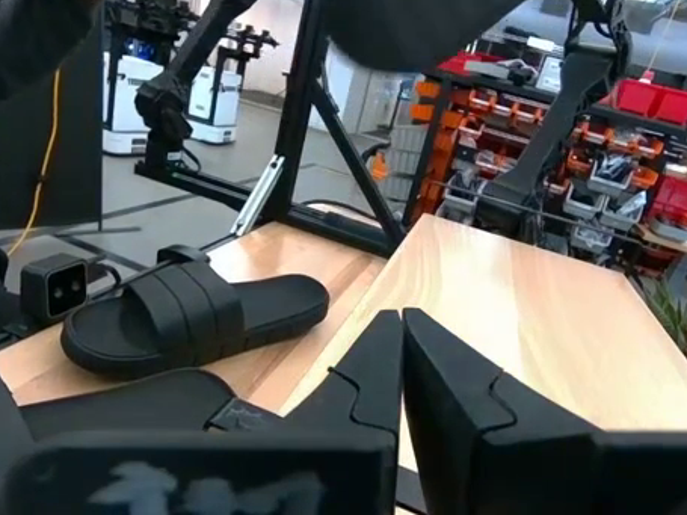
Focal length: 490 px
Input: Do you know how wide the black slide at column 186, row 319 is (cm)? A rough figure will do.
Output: 9 centimetres, roughly.
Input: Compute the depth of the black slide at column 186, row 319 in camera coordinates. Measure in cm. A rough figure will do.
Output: About 40 centimetres from the camera.
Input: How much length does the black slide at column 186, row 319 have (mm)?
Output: 248 millimetres.
